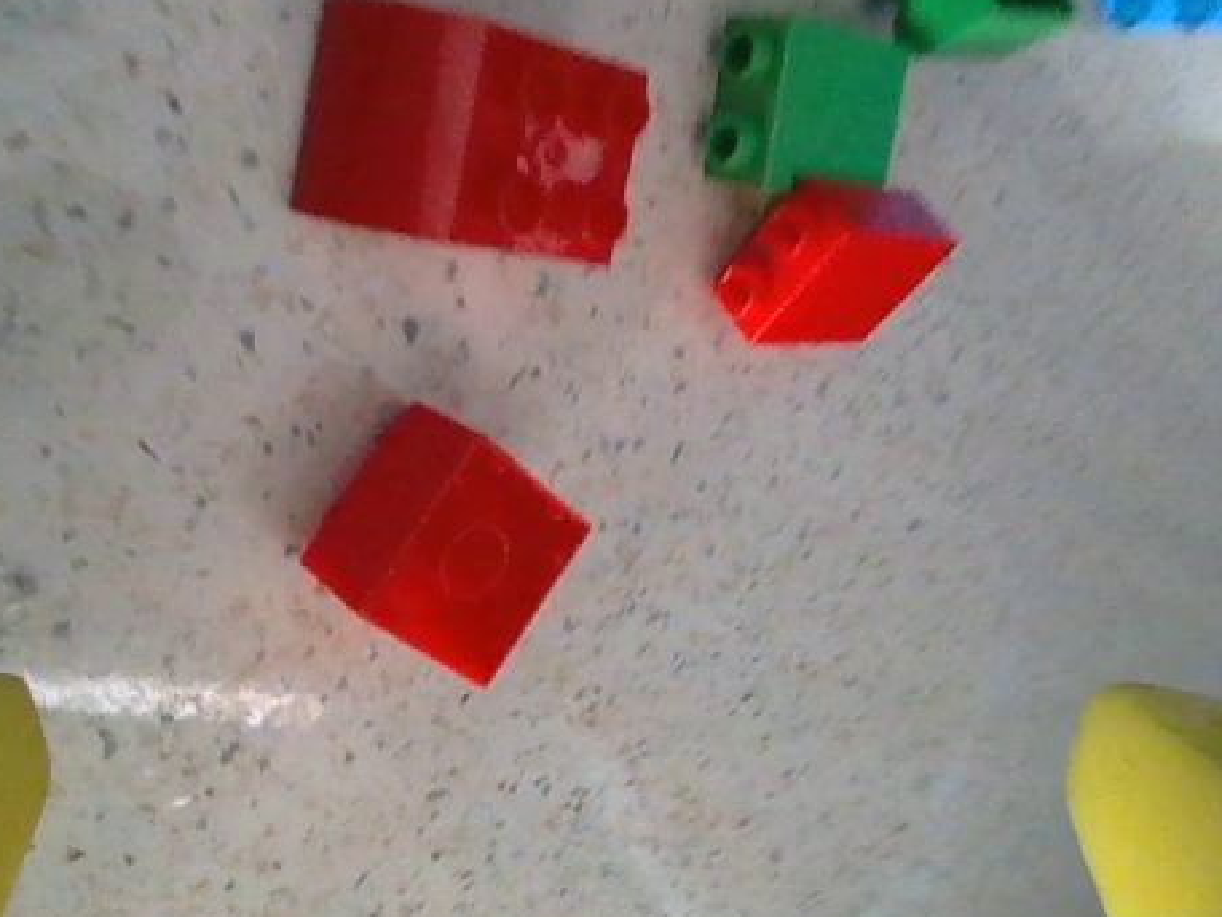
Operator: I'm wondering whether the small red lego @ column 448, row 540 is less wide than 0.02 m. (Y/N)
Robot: N.
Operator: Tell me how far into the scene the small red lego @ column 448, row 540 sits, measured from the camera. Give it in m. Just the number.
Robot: 0.156
